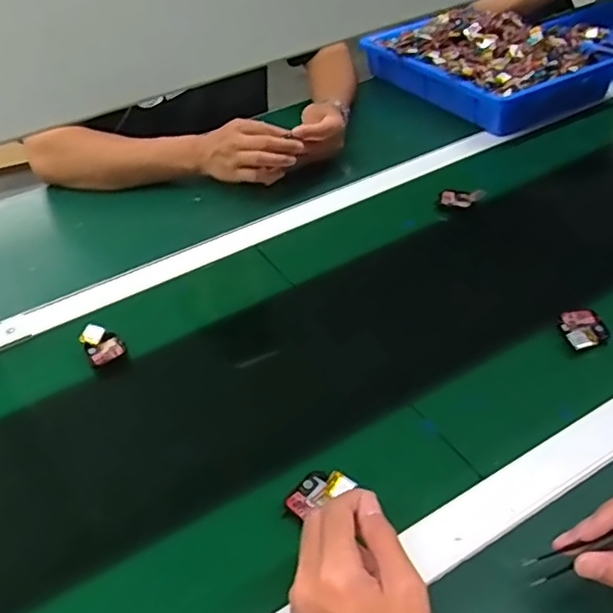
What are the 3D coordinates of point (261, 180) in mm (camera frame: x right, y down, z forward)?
(-63, -174, 853)

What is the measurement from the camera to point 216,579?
18.30 inches

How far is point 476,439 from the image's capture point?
1.696 ft

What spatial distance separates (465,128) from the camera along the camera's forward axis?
3.148 ft

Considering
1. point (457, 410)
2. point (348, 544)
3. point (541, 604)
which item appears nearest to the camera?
point (348, 544)

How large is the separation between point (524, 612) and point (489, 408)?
0.169 metres

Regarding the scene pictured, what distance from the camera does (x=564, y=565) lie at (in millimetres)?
394

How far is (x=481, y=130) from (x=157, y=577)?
759 mm

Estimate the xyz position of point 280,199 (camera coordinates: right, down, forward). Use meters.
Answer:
(-0.037, -0.151, 0.875)

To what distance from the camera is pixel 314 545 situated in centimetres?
37.5

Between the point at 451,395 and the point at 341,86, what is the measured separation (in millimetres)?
623

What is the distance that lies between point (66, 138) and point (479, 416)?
0.686 meters

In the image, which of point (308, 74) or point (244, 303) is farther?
point (244, 303)

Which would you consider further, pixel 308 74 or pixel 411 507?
pixel 308 74

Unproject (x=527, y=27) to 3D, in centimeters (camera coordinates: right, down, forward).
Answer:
(36.2, -45.7, 101.2)

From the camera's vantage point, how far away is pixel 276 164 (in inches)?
32.25

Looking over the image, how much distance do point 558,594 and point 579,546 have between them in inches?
2.11

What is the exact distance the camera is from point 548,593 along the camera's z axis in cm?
42.1

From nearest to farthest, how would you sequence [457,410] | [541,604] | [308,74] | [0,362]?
[541,604]
[457,410]
[0,362]
[308,74]

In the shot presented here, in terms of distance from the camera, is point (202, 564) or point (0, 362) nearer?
point (202, 564)

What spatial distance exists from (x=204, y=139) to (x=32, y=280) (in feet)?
0.938

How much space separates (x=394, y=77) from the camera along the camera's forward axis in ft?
3.399

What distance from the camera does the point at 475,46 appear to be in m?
0.991
